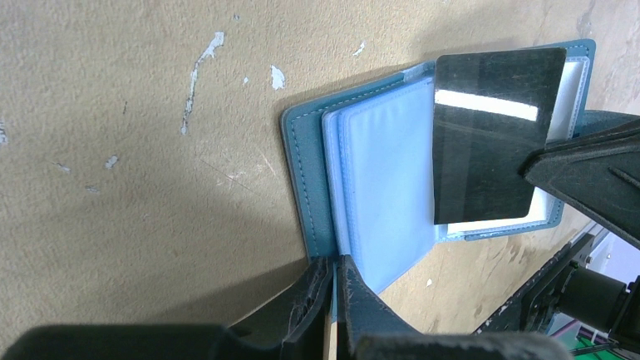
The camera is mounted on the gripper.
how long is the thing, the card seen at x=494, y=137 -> 8.4 centimetres.
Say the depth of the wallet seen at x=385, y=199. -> 15.1 centimetres.
